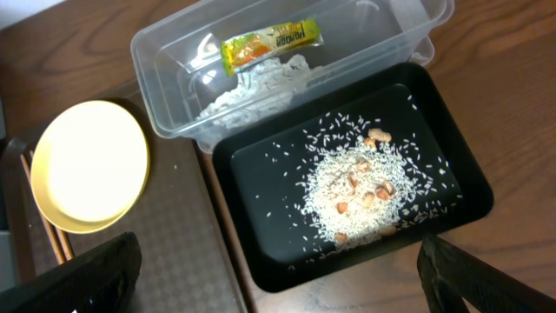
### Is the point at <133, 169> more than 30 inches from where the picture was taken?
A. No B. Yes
A.

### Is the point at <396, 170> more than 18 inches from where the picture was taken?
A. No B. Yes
A.

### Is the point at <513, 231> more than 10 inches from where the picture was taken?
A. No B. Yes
B.

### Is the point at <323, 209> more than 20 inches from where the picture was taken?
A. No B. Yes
A.

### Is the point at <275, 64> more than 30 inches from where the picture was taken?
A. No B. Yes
A.

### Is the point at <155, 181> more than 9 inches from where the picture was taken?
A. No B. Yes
B.

